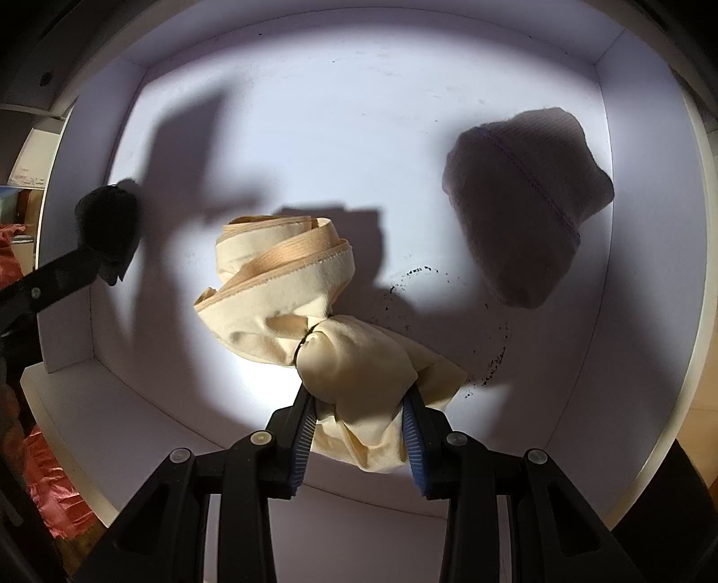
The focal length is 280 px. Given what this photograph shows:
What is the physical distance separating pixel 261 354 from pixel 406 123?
0.459 ft

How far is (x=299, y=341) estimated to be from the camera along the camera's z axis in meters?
0.103

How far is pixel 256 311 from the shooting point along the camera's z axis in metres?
0.092

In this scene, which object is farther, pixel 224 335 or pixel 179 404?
pixel 179 404

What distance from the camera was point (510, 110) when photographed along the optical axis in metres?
0.110

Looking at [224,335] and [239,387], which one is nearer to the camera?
[224,335]

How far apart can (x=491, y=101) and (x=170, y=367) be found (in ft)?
0.973

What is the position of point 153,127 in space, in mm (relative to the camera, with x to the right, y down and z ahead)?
(-189, -172, 160)

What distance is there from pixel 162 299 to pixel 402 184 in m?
0.190

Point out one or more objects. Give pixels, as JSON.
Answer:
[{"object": "white drawer", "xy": [651, 269]}]

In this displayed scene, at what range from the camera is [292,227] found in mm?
98

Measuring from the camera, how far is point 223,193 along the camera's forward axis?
0.154 metres

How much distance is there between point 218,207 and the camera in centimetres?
15.6

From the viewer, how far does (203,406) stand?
185mm

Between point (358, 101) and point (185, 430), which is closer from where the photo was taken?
point (358, 101)

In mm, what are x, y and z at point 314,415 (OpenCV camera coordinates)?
(-16, 39, 100)

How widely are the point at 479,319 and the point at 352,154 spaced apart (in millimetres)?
114

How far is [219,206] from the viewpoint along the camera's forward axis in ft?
0.512
